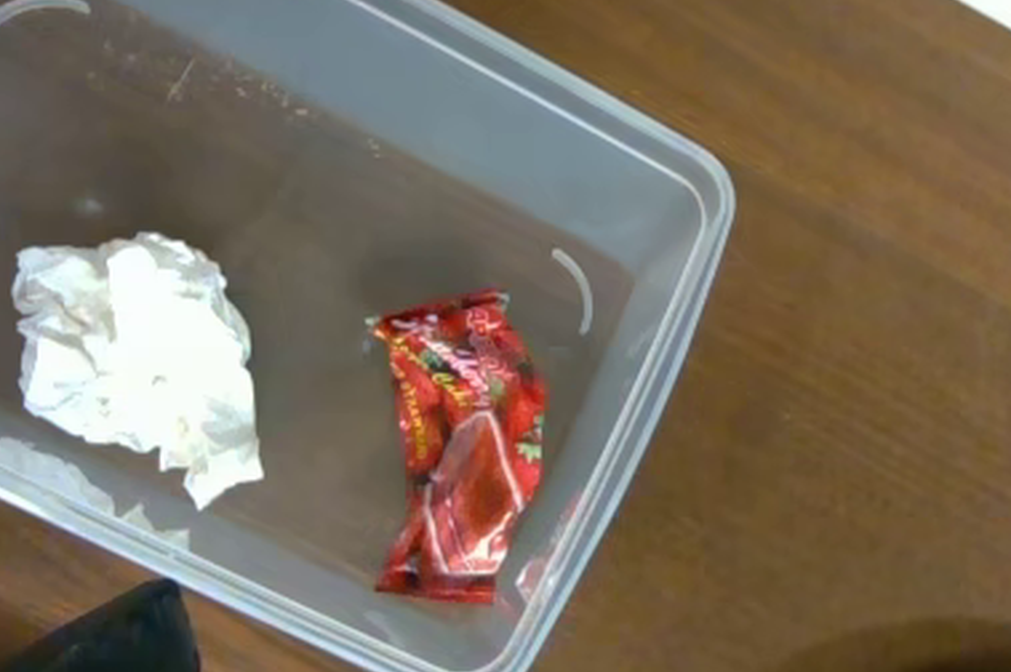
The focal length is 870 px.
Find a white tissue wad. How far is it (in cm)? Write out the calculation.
Location: (134, 380)
Edges: (22, 385), (245, 363)
Apparent size = √((245 - 22)² + (385 - 363)²) = 224 px
Physical size ≈ 8.1 cm
Distance from the camera = focal length × physical size / apparent size = 870 × 8.1 / 224 = 31.5 cm
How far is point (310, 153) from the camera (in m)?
0.359
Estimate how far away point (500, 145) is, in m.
0.334
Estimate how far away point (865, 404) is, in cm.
38.6
